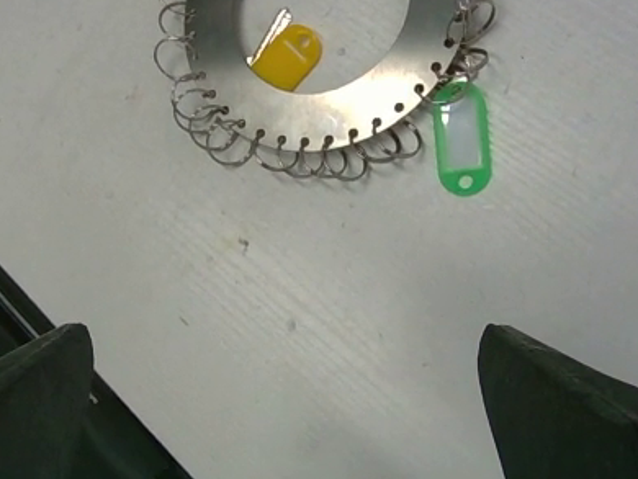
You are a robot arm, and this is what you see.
If an object at the centre and the green tag at 463,143 were listed from right to left, would the green tag at 463,143 be listed before or after the centre object?
1) after
2) before
2) before
To find the green tag at 463,143 in a copy of this photo flipped top-to-bottom, should you look on the left or right?
1) left
2) right
2) right
